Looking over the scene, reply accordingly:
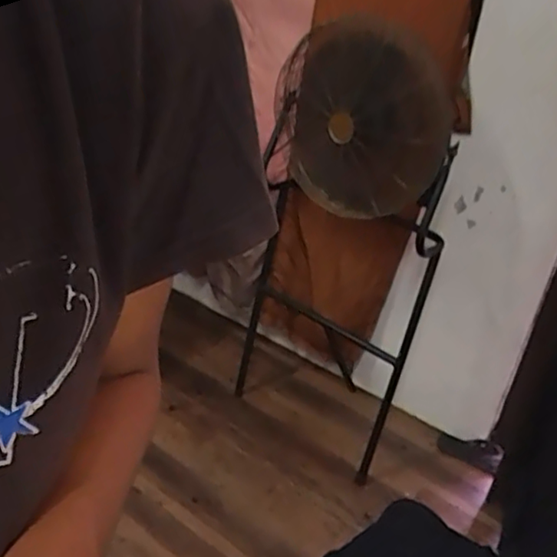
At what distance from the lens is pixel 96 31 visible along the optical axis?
226mm

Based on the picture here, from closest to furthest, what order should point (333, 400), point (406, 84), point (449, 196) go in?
point (406, 84) → point (449, 196) → point (333, 400)

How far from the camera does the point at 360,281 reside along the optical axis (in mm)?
1847

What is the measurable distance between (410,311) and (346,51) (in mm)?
703

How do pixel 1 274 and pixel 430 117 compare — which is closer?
pixel 1 274

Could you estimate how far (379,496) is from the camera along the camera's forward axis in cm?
180.7

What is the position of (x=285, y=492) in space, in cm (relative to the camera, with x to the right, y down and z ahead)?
(2.0, 64.2, 183.2)

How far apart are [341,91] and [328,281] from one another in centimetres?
64.0

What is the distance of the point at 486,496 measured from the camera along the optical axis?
1.850m

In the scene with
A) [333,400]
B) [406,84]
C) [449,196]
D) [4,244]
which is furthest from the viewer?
[333,400]

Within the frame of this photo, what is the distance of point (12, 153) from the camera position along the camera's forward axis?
223 mm

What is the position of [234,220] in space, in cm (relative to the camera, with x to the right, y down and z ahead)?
(-2.2, -2.9, 31.2)

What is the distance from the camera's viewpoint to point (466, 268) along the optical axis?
1.752m

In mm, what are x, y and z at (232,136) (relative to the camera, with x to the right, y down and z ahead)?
(-22, -68, 296)

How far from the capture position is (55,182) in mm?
233

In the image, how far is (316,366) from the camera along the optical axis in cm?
230.4

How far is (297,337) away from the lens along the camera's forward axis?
216.3 centimetres

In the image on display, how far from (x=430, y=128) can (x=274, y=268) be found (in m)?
0.806

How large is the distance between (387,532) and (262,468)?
0.898 metres

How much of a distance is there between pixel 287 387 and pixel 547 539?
94.8 cm

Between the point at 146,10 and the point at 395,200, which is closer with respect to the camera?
the point at 146,10

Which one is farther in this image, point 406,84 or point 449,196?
point 449,196

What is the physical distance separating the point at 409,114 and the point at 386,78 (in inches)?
3.85
